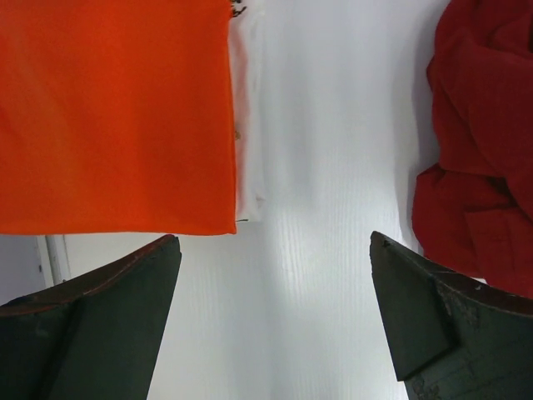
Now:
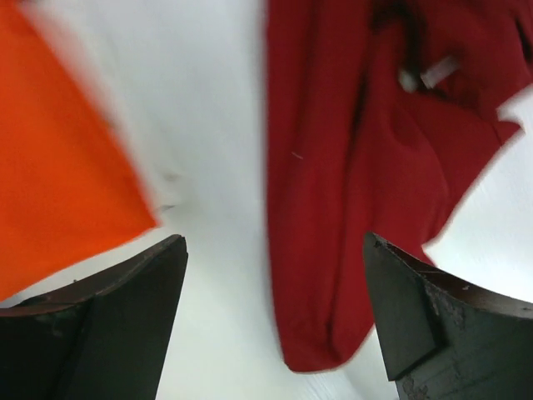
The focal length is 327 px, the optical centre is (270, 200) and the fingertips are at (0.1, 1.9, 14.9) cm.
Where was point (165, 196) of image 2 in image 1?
[250, 210]
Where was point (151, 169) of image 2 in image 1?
[249, 186]
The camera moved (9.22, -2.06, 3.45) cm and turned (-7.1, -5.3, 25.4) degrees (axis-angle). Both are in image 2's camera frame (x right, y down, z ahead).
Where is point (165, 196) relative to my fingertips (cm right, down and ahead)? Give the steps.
Match in image 1: (250, 210)
Lens distortion: small
Corrected for the turn = (250, 210) rotated by (7.1, 5.3, -25.4) degrees = (277, 172)
Disparity in x = 277 - 165 = 112 px
Pixels from centre = 277 - 270 = 7 px
Depth = (focal length * move right - pixels from centre * move ahead) / disparity = (327 * 9.22 - 7 * 3.45) / 112 = (3014.94 - 24.15) / 112 = 2990.79 / 112 = 26.7 cm
Right of the camera = (x - centre x) * depth / focal length = (165 - 270) * 26.7 / 327 = -8.6 cm
Down from the camera = (y - centre y) * depth / focal length = (196 - 200) * 26.7 / 327 = -0.3 cm
Offset = (right, down, depth) - fingertips = (-8.6, -0.3, 26.7) - (0.1, 1.9, 14.9) = (-8.7, -2.2, 11.8) cm
If I closed now, would that point be between the fingertips? no
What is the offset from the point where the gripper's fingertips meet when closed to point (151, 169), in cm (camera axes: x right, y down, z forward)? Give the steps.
Match in image 1: (249, 186)
Lens distortion: small
Corrected for the turn = (249, 186) rotated by (7.1, 5.3, -25.4) degrees = (265, 150)
Disparity in x = 265 - 151 = 114 px
Pixels from centre = 265 - 270 = -5 px
Depth = (focal length * move right - pixels from centre * move ahead) / disparity = (327 * 9.22 - (-5) * 3.45) / 114 = (3014.94 - (-17.25)) / 114 = 3032.19 / 114 = 26.6 cm
Right of the camera = (x - centre x) * depth / focal length = (151 - 270) * 26.6 / 327 = -9.7 cm
Down from the camera = (y - centre y) * depth / focal length = (169 - 200) * 26.6 / 327 = -2.5 cm
Offset = (right, down, depth) - fingertips = (-9.7, -2.5, 26.6) - (0.1, 1.9, 14.9) = (-9.8, -4.4, 11.7) cm
If I closed now, would that point be between the fingertips? no
